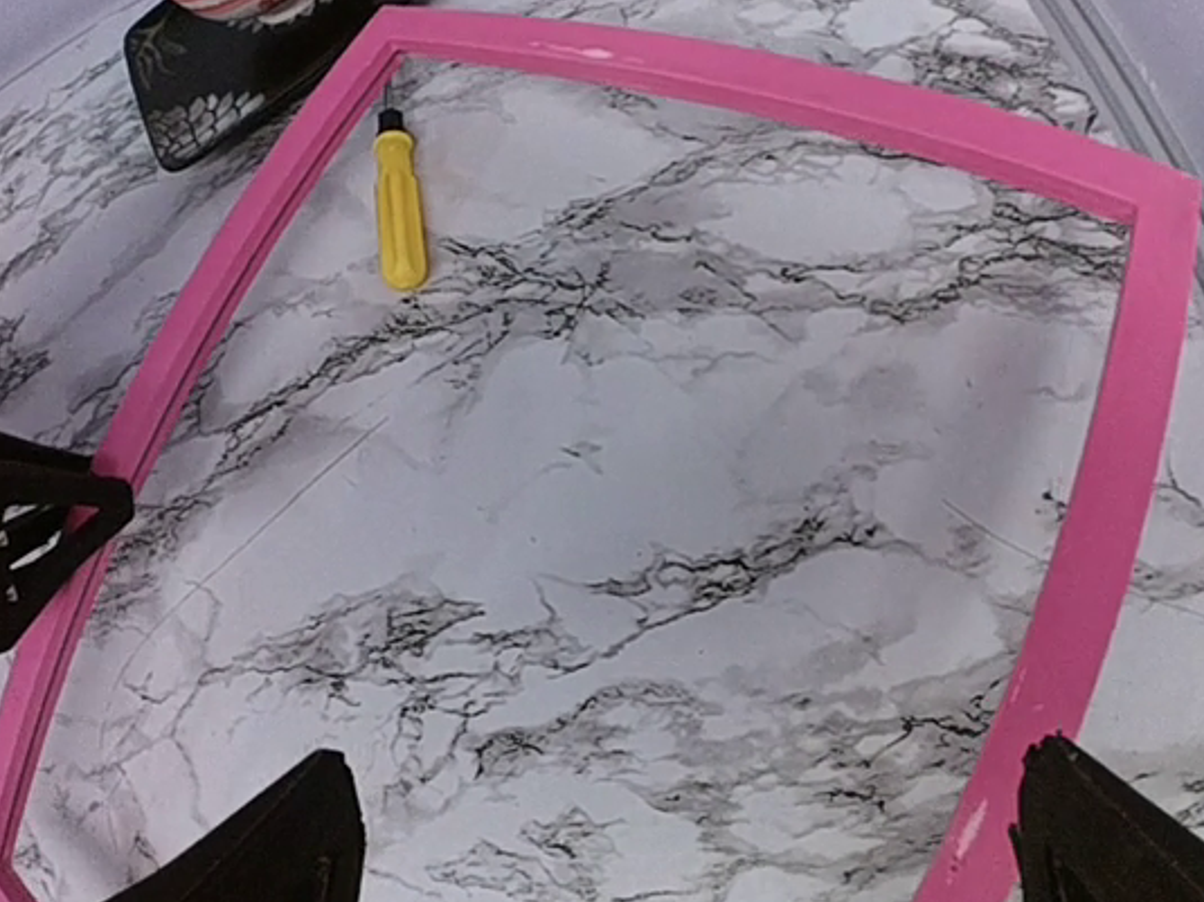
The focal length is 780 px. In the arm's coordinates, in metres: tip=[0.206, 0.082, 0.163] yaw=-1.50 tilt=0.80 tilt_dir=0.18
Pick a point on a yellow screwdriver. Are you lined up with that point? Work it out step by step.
Yellow screwdriver: at (399, 194)
Going straight down, the gripper lands at: (744, 724)
Offset right in the image ≈ -0.136 m
Offset up in the image ≈ 0.207 m
Image right, in the arm's axes = (cos(yaw), sin(yaw)) = (cos(-1.50), sin(-1.50)) = (0.071, -0.997)
Image up, in the arm's axes = (-sin(yaw), cos(yaw)) = (0.997, 0.071)
Move = offset right × image right + offset up × image up = -0.136 × (0.071, -0.997) + 0.207 × (0.997, 0.071) = (0.197, 0.150) m
Target = tip + move = (0.206, 0.082) + (0.197, 0.150) = (0.403, 0.232) m
Distance to move = √(0.197² + 0.150²) = 0.248 m
Lined up (within 0.02 m)? 0.248 ≥ 0.02, so no
